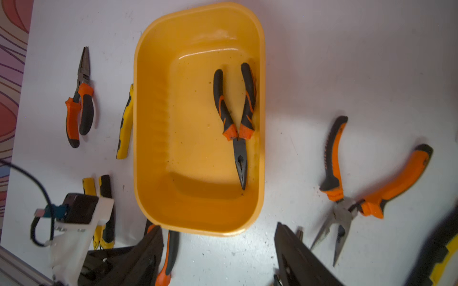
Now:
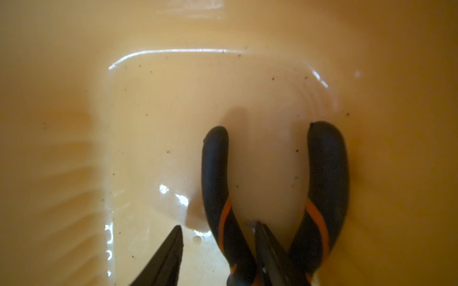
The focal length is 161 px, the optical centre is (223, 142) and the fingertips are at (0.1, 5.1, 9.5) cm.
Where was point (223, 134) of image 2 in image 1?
[220, 71]
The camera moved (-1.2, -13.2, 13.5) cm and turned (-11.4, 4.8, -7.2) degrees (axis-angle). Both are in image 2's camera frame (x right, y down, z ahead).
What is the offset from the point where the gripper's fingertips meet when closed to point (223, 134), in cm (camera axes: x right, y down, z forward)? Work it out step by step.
Match in image 1: (220, 71)
Lens distortion: small, but non-square pixels can throw off triangulation
Depth ≈ 7.7 cm
Right of the camera = (x - centre x) × depth / focal length = (223 - 223) × 7.7 / 161 = 0.0 cm
Down from the camera = (y - centre y) × depth / focal length = (134 - 142) × 7.7 / 161 = -0.4 cm
From the fingertips = (right, down, depth) - fingertips = (0.0, -0.4, 7.7) - (0.1, 5.1, 9.5) = (-0.1, -5.5, -1.8) cm
If I closed now, would that point be between the fingertips? no
